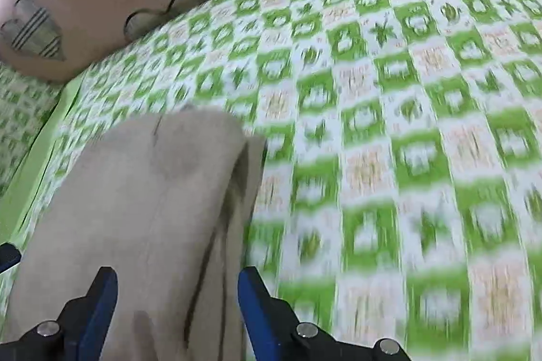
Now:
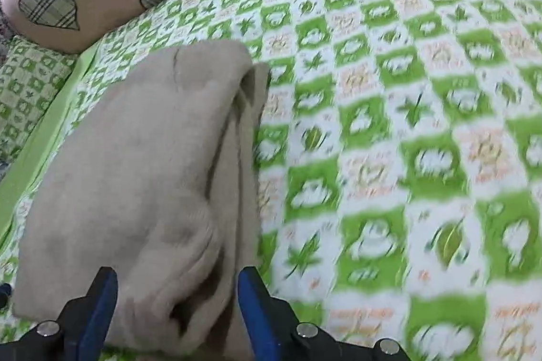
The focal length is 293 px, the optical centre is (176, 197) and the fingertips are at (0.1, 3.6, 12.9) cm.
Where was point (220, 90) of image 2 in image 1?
[207, 188]
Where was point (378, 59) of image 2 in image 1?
[394, 143]
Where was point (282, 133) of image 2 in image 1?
[277, 233]
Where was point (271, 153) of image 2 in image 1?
[262, 258]
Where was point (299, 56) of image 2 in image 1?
[300, 124]
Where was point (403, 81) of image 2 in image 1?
[422, 183]
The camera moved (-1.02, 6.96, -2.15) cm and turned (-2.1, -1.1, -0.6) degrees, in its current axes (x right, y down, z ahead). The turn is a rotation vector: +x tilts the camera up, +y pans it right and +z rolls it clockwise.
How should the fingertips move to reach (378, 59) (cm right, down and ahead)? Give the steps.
Same point in image 1: (394, 143)
Lens distortion: too large to triangulate
Estimated depth: about 17.2 cm
Right of the camera: about 16.0 cm
Down from the camera: about -11.0 cm
Offset = (right, down, depth) - fingertips = (16.0, -11.0, 17.2) - (0.1, 3.6, 12.9) = (15.9, -14.6, 4.3) cm
Would the fingertips close on that exact spot? no
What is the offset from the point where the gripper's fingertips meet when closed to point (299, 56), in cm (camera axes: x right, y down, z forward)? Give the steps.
Same point in image 1: (300, 124)
Lens distortion: too large to triangulate
Estimated depth: about 24.6 cm
Right of the camera: about 12.1 cm
Down from the camera: about -13.9 cm
Offset = (right, down, depth) - fingertips = (12.1, -13.9, 24.6) - (0.1, 3.6, 12.9) = (12.0, -17.5, 11.7) cm
Would the fingertips close on that exact spot? no
